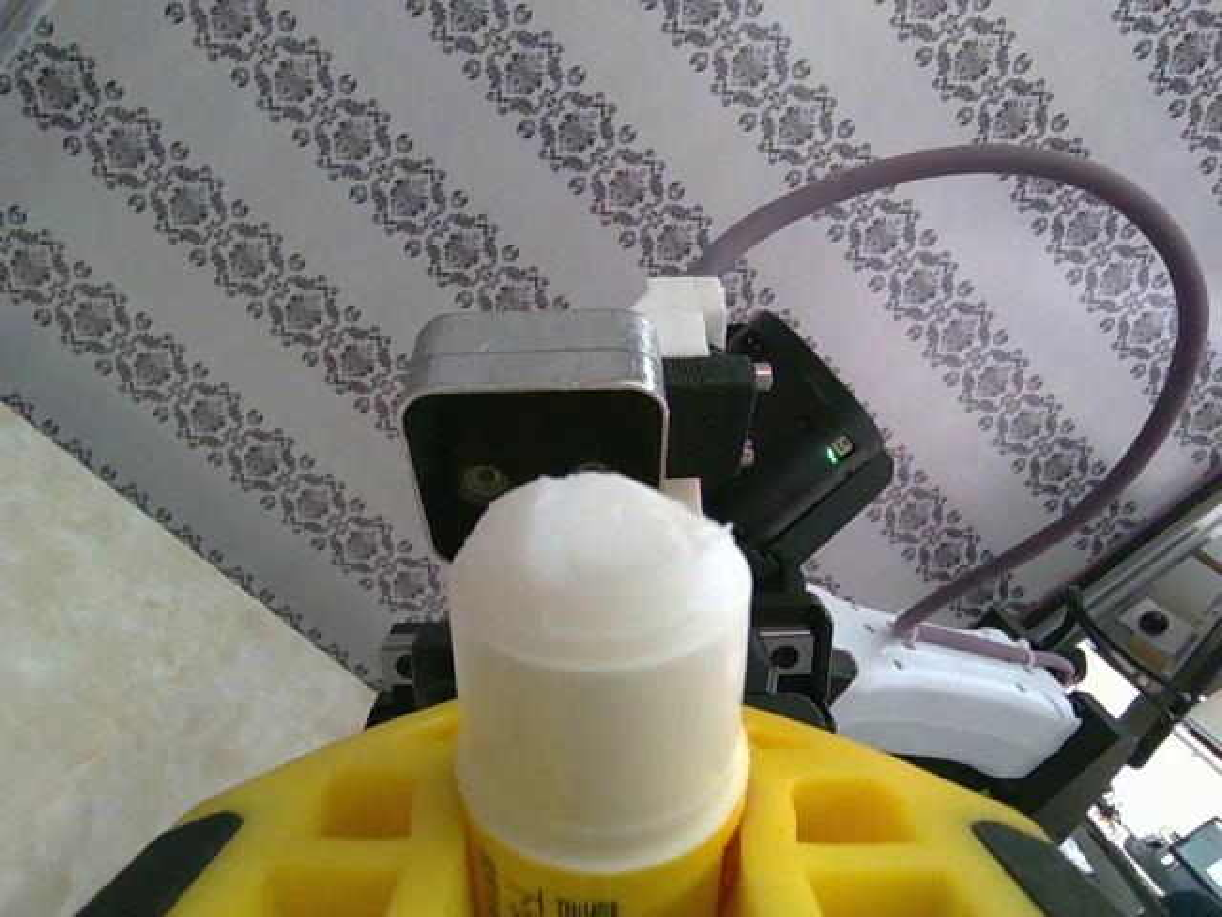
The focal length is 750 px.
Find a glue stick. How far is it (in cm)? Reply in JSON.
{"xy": [600, 600], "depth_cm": 5.5}
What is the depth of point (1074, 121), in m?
0.62
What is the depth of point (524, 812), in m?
0.06
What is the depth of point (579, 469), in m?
0.13
